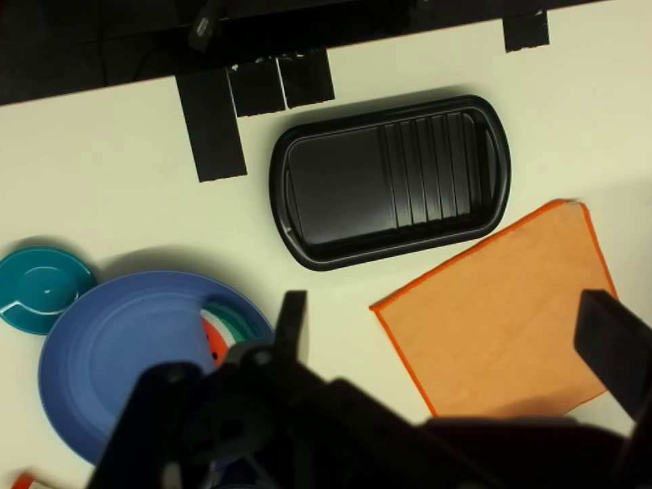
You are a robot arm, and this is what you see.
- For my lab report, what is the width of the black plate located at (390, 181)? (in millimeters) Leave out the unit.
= 152
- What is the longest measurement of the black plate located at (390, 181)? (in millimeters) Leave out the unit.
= 255
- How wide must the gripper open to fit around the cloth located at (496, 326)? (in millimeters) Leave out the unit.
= 277
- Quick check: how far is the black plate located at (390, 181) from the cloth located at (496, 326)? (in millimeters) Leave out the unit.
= 229
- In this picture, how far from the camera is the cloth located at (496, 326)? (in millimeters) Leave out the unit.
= 612
